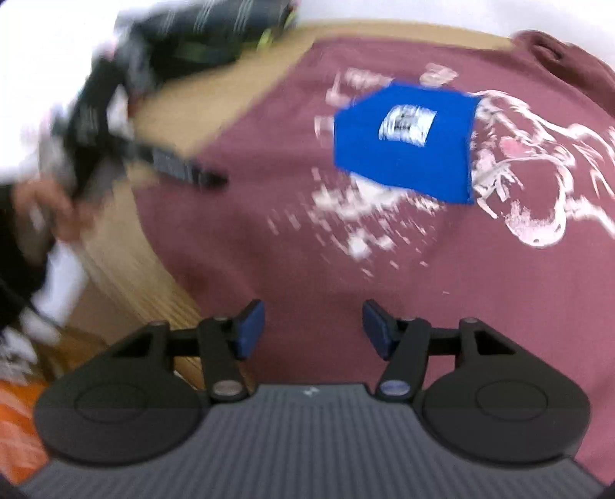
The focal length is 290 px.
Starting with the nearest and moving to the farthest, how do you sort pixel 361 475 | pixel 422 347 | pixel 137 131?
pixel 361 475, pixel 422 347, pixel 137 131

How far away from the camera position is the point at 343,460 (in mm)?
43

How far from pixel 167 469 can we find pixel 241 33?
0.736 meters

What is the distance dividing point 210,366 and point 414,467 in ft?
0.184

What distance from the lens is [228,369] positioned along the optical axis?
69mm

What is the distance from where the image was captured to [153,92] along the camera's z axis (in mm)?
578

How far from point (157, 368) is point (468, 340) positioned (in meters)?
0.092

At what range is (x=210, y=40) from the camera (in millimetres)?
488

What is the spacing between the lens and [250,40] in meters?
0.492

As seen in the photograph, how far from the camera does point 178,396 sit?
0.056 m

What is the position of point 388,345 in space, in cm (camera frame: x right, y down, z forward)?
(2.6, 2.8, 9.5)

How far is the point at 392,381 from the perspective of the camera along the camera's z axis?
0.212ft

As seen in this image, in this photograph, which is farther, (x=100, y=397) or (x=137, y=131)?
(x=137, y=131)

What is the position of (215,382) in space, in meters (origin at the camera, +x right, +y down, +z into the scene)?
(-0.024, 0.029, 0.064)

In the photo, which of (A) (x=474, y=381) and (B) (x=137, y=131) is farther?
(B) (x=137, y=131)

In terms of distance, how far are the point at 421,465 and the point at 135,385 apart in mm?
66

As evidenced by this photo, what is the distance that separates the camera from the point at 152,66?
1.722 feet

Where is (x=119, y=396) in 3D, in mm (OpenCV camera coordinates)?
(-47, 31, 52)

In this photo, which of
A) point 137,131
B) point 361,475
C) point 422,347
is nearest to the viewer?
point 361,475

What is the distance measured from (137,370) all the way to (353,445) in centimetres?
5.7

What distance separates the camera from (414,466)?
0.129ft

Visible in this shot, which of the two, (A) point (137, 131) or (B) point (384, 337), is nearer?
(B) point (384, 337)

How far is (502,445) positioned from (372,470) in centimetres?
2.7
